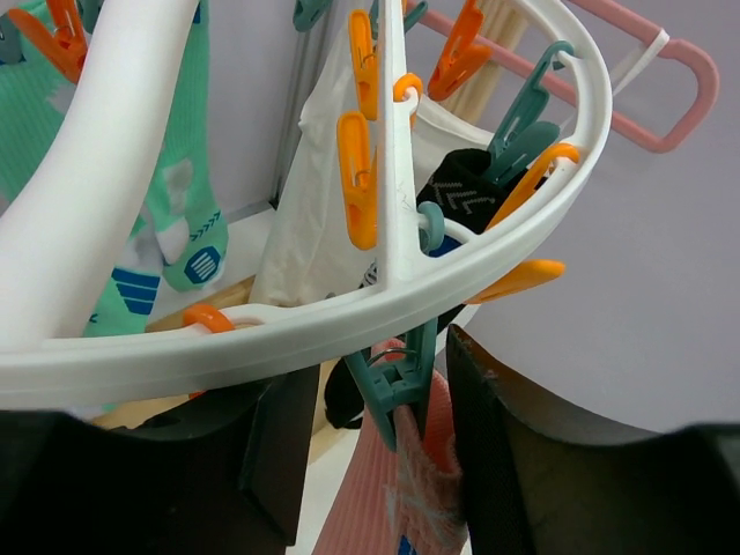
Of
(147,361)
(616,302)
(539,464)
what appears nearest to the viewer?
(539,464)

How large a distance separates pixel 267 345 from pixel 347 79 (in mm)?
363

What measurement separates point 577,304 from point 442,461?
451mm

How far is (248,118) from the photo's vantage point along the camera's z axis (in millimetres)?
655

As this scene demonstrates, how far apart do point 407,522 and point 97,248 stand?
0.372 ft

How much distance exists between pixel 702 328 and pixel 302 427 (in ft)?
1.52

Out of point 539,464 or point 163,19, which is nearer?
point 539,464

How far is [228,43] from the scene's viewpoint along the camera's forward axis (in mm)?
553

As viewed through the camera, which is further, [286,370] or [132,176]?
[132,176]

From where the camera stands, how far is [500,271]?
0.12 metres

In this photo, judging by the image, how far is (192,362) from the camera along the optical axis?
0.09 metres

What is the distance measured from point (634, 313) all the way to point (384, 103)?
43.7cm

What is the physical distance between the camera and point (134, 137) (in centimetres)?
11.8

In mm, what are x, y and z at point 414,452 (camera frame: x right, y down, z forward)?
(10, 47, 122)

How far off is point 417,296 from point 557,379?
21.33 inches

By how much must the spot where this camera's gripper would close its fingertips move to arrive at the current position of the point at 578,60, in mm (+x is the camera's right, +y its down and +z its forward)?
(80, -106, 29)

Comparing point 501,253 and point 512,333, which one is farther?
point 512,333

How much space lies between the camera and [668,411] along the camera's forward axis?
49.2 cm

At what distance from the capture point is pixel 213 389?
0.09 meters

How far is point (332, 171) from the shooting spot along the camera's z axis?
18.08 inches

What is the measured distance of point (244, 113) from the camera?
0.65 metres

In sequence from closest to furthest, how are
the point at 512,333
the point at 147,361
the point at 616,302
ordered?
1. the point at 147,361
2. the point at 616,302
3. the point at 512,333

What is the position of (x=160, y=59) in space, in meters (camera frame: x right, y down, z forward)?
(-0.062, -0.063, 0.129)

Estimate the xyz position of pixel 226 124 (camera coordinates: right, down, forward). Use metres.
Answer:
(-0.211, -0.216, 0.631)

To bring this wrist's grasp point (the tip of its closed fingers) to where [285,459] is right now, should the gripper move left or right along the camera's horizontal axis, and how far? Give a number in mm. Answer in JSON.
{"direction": "left", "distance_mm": 21}

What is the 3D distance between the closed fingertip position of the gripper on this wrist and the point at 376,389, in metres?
0.03

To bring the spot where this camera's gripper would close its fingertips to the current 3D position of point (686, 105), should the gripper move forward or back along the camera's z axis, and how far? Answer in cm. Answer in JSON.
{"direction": "forward", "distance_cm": 18.8}
